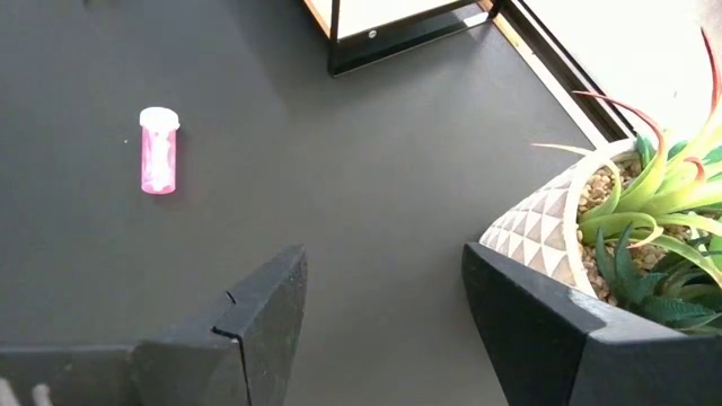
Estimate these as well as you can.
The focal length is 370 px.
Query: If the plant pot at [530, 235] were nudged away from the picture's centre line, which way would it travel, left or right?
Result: Right
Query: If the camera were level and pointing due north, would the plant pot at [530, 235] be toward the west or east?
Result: East
